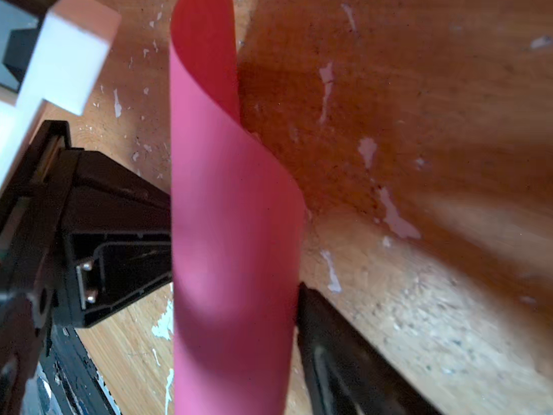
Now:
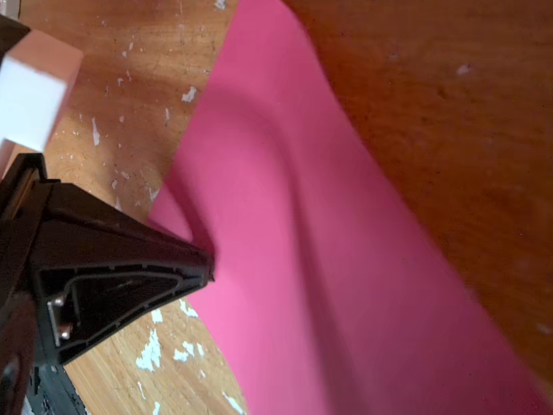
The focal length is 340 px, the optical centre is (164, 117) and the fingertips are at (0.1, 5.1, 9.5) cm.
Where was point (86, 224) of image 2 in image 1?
[115, 192]
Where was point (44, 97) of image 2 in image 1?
[86, 57]
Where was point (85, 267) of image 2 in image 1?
[115, 233]
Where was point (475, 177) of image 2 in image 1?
[542, 157]
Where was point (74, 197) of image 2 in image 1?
[102, 164]
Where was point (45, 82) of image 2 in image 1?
[88, 40]
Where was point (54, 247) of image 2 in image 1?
[85, 212]
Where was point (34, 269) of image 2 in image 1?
[66, 233]
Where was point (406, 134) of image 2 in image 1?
[465, 110]
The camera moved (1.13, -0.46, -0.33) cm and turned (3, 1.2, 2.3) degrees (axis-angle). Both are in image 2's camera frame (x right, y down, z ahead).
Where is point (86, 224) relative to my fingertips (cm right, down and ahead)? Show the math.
In image 1: (115, 192)
Lens distortion: small
With the camera's turn undone = (115, 192) rotated by (-3, -1.2, -2.3) degrees = (110, 213)
Parallax in x = 110 − 86 = 24 px
Pixels from centre = 110 − 164 = -54 px
Depth = (focal length × move right − pixels from centre × move ahead) / parallax = (340 × 1.13 − (-54) × (-0.33)) / 24 = (384.2 − 17.82) / 24 = 366.38 / 24 = 15.3 cm
Right of the camera ≈ -3.5 cm
Down from the camera ≈ 4.5 cm
Offset = (right, down, depth) − fingertips = (-3.5, 4.5, 15.3) − (0.1, 5.1, 9.5) = (-3.6, -0.6, 5.8) cm
Between the fingers? no
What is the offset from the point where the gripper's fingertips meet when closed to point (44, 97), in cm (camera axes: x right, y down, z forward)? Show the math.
In image 1: (86, 57)
Lens distortion: small
With the camera's turn undone = (86, 57) rotated by (-3, -1.2, -2.3) degrees = (77, 78)
Parallax in x = 77 − 44 = 33 px
Pixels from centre = 77 − 164 = -87 px
Depth = (focal length × move right − pixels from centre × move ahead) / parallax = (340 × 1.13 − (-87) × (-0.33)) / 33 = (384.2 − 28.71) / 33 = 355.49 / 33 = 10.8 cm
Right of the camera = (x − centre x) × depth / focal length = (44 − 164) × 10.8 / 340 = -3.8 cm
Down from the camera = (y − centre y) × depth / focal length = (97 − 117) × 10.8 / 340 = -0.6 cm
Offset = (right, down, depth) − fingertips = (-3.8, -0.6, 10.8) − (0.1, 5.1, 9.5) = (-3.9, -5.7, 1.3) cm
Between the fingers? no
